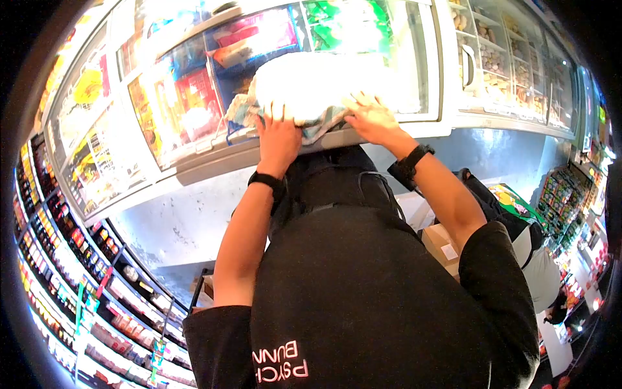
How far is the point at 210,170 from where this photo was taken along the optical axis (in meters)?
0.499

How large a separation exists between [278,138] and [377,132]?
0.197 metres

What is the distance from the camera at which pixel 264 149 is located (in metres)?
0.395

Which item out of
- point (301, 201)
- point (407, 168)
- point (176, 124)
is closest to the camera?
point (407, 168)

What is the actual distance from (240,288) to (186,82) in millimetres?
713

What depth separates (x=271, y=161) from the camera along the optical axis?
1.188 feet

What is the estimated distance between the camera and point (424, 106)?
431mm

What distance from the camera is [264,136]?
0.398 meters

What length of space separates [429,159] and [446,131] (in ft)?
0.907

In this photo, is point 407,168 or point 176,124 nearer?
point 407,168

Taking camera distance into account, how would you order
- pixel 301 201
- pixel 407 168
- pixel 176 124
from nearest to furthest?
pixel 407 168 → pixel 301 201 → pixel 176 124

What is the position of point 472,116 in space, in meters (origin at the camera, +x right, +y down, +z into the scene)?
(0.548, -0.326, 0.487)

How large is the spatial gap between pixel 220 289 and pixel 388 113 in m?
0.440

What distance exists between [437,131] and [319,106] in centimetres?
33.7

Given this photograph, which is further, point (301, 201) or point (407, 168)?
point (301, 201)

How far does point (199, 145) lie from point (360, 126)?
446 millimetres

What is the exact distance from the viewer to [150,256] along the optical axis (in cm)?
182.2

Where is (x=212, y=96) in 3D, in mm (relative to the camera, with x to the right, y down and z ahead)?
(-371, -393, 548)

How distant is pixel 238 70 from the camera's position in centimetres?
45.2

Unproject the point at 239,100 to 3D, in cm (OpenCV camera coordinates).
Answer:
(-17.3, -24.1, 37.3)

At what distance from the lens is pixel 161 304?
2.000 m

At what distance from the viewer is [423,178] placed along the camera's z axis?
0.302m
